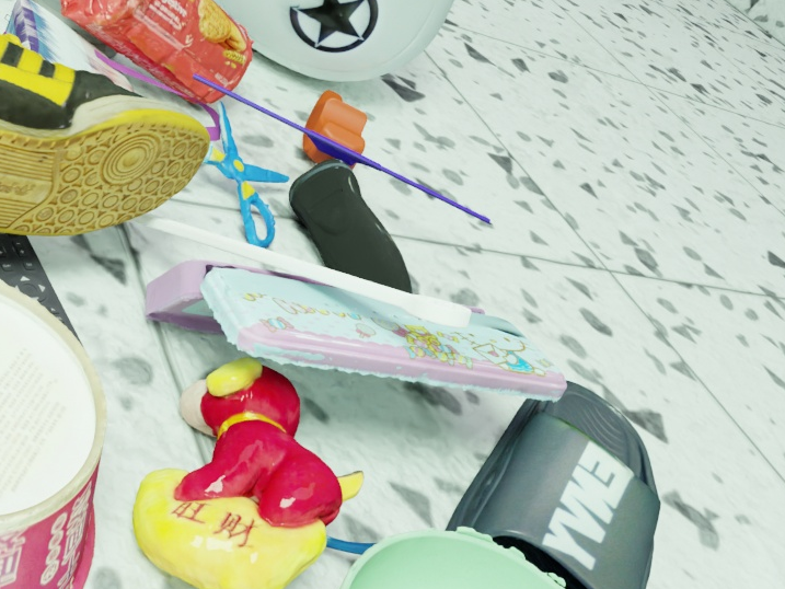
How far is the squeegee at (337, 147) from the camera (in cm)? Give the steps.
Edge pixels: (193, 77), (484, 223)
Real size ≈ 26.8 cm
Apparent size = √((484 - 193)² + (223 - 77)²) = 326 px
Focal length ≈ 1000 px
Distance from the camera = focal length × real size / apparent size = 1000 × 26.8 / 326 = 82.2 cm
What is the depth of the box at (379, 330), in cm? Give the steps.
Edge pixels: (146, 293), (562, 375)
Real size ≈ 24.1 cm
Apparent size = √((562 - 146)² + (375 - 293)²) = 424 px
Distance from the camera = focal length × real size / apparent size = 1000 × 24.1 / 424 = 56.8 cm
